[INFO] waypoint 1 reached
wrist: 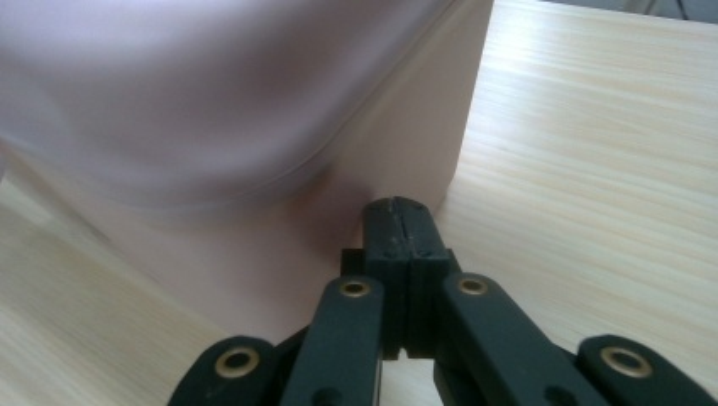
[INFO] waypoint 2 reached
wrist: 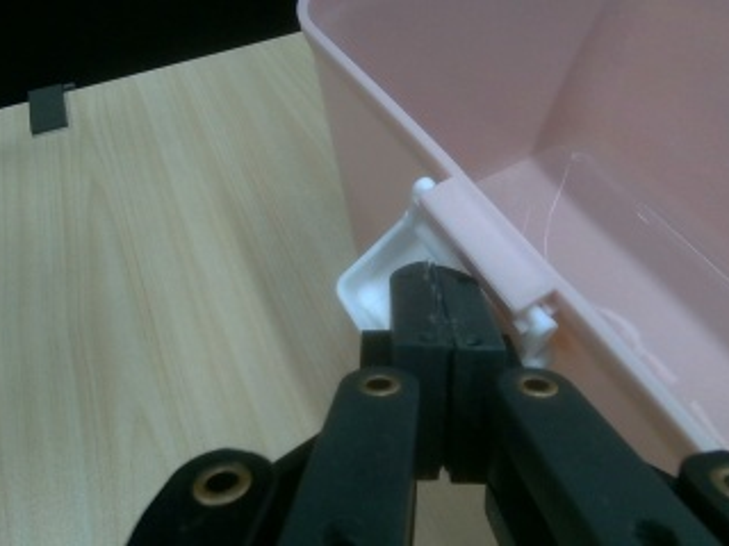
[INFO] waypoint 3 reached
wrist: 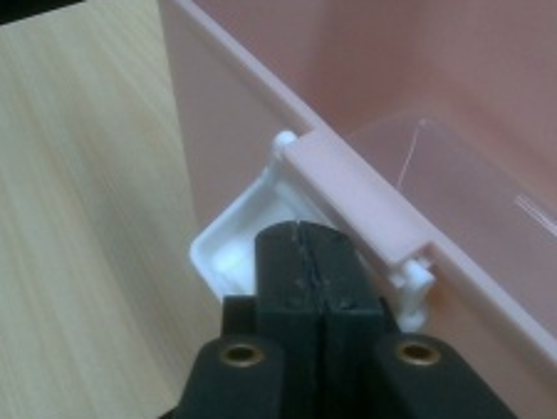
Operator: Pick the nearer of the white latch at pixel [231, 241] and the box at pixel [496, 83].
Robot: Going with the white latch.
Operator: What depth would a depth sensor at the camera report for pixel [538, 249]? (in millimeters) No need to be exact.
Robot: Pixel [538, 249] sits about 243 mm away.
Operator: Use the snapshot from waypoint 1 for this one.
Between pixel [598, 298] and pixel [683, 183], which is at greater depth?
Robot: My answer is pixel [683, 183].
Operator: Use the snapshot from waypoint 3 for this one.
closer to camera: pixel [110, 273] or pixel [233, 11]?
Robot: pixel [233, 11]
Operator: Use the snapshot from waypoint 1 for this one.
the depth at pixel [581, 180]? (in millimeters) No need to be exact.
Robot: 198 mm from the camera.
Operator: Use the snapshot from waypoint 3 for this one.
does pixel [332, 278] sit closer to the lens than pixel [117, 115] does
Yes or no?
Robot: yes
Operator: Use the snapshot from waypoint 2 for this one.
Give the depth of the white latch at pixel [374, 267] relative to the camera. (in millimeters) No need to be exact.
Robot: It's roughly 105 mm from the lens.
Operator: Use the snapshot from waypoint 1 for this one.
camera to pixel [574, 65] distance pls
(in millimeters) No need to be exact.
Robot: Close to 255 mm.
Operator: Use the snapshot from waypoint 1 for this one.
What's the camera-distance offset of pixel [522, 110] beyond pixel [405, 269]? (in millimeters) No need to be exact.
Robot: Pixel [522, 110] is farther by 157 mm.
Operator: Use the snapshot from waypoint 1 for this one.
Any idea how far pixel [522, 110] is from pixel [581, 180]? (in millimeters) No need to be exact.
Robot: I'd say 61 mm.
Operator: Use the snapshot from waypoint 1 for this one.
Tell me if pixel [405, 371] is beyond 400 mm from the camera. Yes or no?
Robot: no
